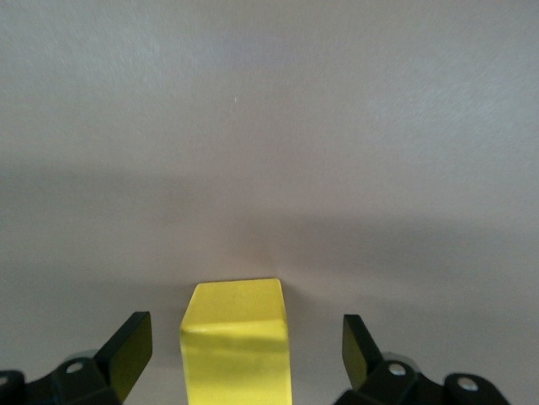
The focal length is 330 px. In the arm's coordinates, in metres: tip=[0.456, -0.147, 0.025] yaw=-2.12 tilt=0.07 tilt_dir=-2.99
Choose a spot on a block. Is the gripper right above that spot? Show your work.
Block: at (237, 341)
Where the gripper would land: (250, 322)
Gap right in the image ≈ -0.005 m
Gap up in the image ≈ 0.000 m
Image right, in the arm's axes = (cos(yaw), sin(yaw)) = (cos(-2.12), sin(-2.12)) = (-0.522, -0.853)
Image up, in the arm's axes = (-sin(yaw), cos(yaw)) = (0.853, -0.522)
Move = gap right * image right + gap up * image up = -0.005 * (-0.522, -0.853) + 0.000 * (0.853, -0.522) = (0.003, 0.004) m
Target = tip + move = (0.456, -0.147) + (0.003, 0.004) = (0.459, -0.143) m
Length of the move = sqrt(0.003^2 + 0.004^2) = 0.005 m
Lined up (within 0.02 m)? 0.005 < 0.02, so yes
